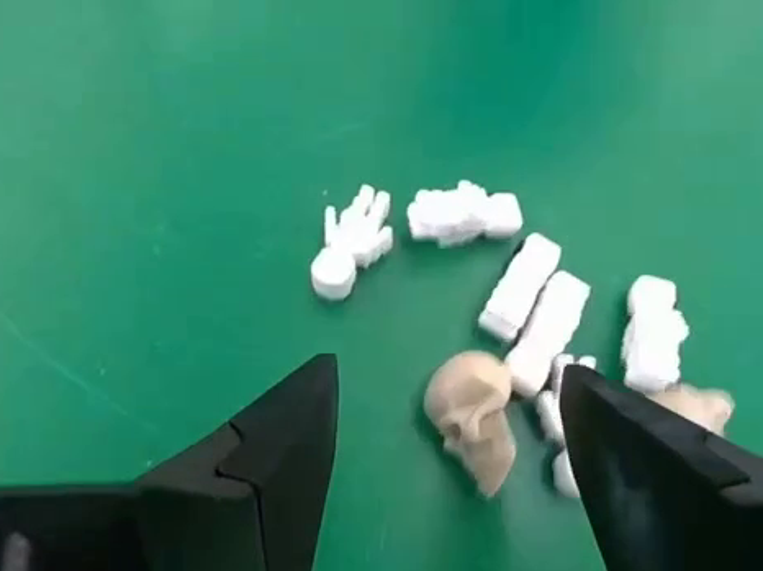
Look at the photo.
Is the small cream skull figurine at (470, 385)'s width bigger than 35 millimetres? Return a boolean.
False
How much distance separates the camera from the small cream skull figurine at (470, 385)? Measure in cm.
13.2 centimetres
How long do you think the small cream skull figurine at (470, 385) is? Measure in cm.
3.1 centimetres
